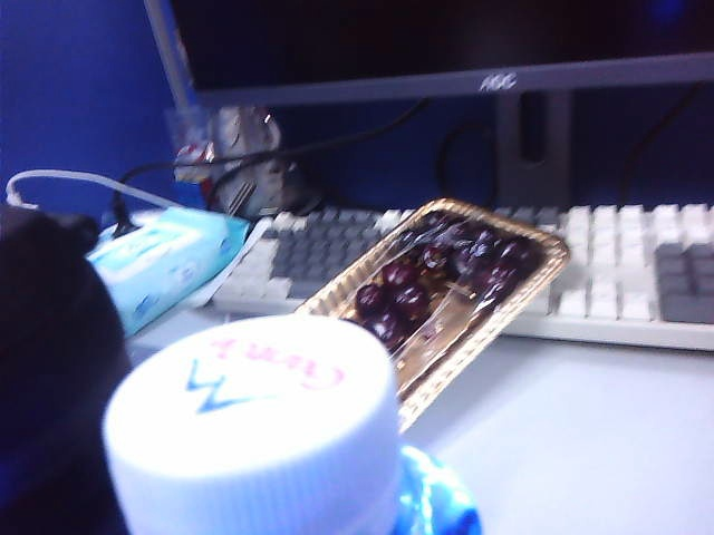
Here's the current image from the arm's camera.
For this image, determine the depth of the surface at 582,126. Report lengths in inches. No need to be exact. 18 in
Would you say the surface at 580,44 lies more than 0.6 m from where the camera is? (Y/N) N
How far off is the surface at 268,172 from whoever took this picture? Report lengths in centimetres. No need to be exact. 60 cm
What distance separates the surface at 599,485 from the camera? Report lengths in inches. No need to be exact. 10 in
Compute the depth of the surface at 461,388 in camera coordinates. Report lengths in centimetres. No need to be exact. 35 cm
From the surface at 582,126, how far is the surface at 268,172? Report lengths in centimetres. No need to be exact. 34 cm
